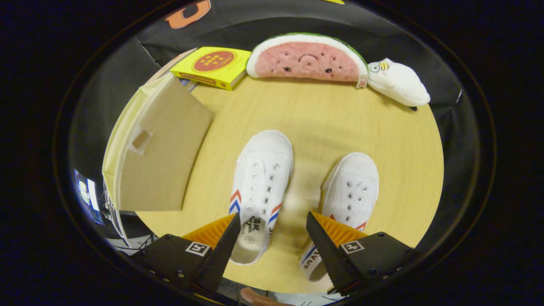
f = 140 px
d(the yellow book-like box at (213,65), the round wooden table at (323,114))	34.3 cm
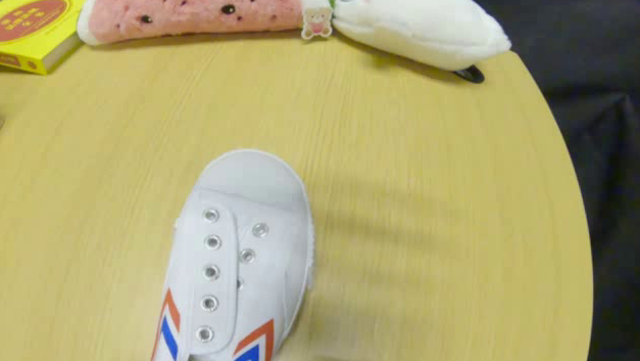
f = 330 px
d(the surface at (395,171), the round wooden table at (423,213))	4.6 cm
